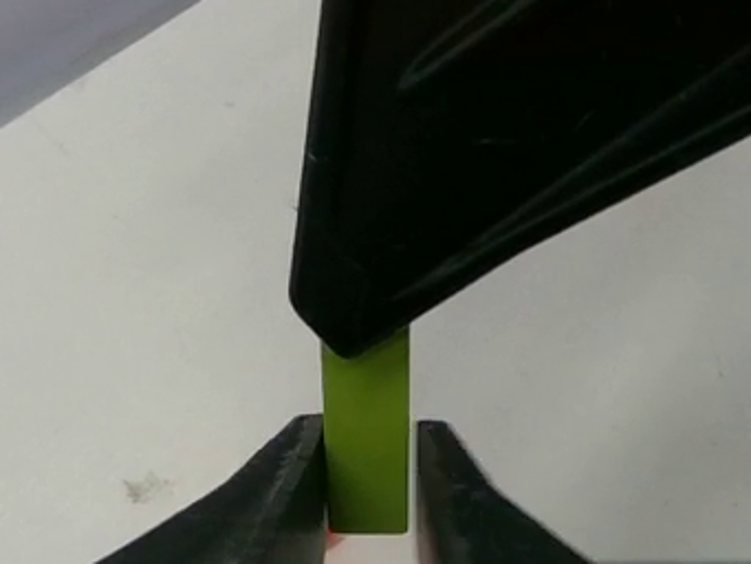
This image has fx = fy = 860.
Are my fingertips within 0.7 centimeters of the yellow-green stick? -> no
